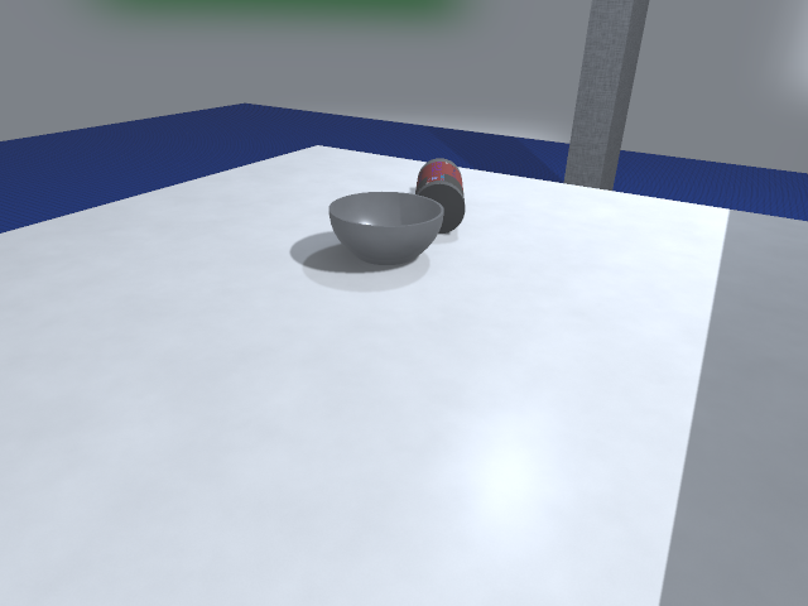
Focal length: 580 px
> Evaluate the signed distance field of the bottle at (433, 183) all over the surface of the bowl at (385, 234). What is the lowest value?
1.4 centimeters
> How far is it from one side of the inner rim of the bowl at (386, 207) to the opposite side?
11.5 centimeters
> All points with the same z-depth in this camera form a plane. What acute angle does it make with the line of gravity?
27°
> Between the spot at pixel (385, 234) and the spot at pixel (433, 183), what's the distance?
14.1 centimeters
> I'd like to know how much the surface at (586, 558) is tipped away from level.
0°
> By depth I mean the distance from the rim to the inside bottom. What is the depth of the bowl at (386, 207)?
4.8 centimeters
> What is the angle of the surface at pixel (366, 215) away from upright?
25°
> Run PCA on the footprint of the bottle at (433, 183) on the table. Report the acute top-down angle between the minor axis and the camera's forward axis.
87°
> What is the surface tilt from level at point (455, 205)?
90°
